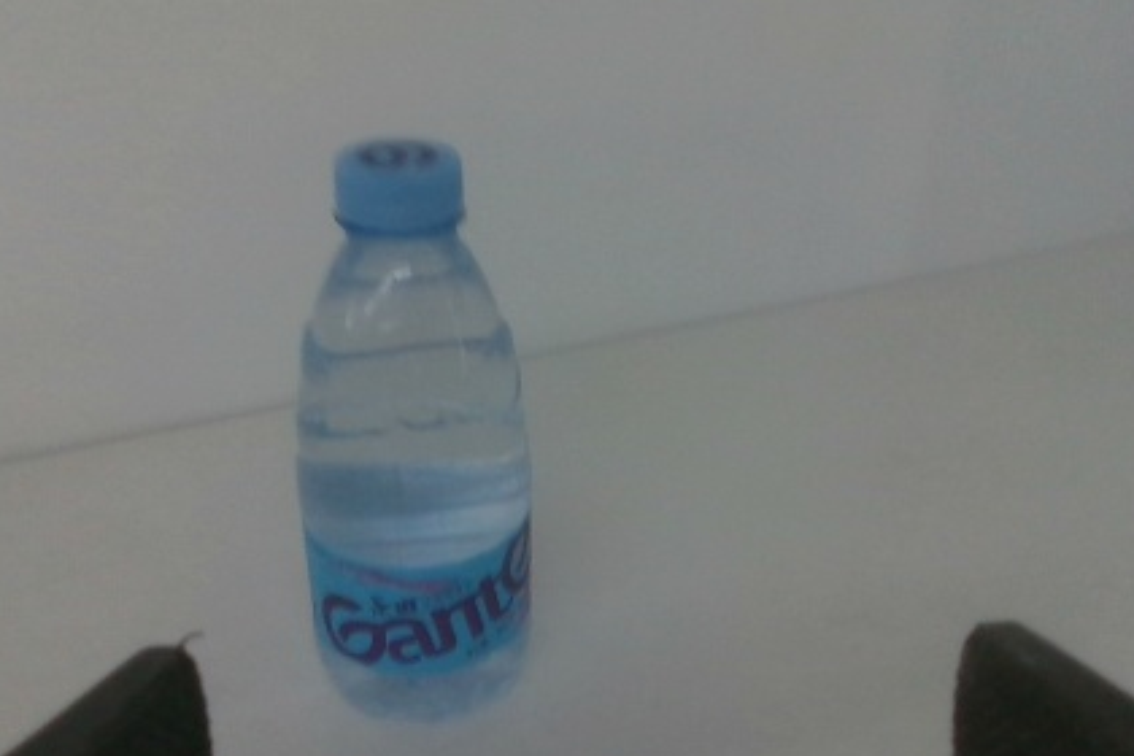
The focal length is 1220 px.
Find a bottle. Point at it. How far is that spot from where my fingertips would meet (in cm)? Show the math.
Where the fingertips would meet: pixel (588, 713), depth ≈ 11.9 cm
Bottle: pixel (414, 463), depth ≈ 30.7 cm
Ahead = object depth − fingertip depth = 30.7 − 11.9 = 18.8 cm
Right of the fingertips ≈ -3.8 cm
Down from the fingertips ≈ -1.8 cm
Total distance = √(ahead² + right² + down²) = √(18.8² + (-3.8)² + (-1.8)²) = 19.3 cm
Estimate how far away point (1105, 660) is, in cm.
38.0
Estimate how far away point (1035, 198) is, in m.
0.63
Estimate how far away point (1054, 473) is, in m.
0.47
